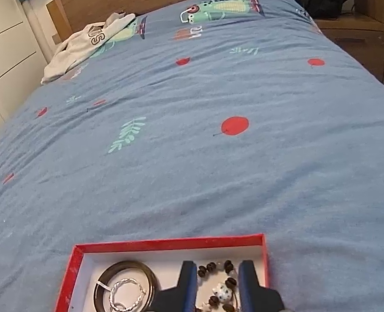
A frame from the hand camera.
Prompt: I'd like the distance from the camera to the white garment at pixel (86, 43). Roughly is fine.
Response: roughly 123 centimetres

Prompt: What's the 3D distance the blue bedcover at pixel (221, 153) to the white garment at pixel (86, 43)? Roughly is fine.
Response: roughly 124 centimetres

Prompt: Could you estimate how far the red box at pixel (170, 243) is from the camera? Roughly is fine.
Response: roughly 23 centimetres

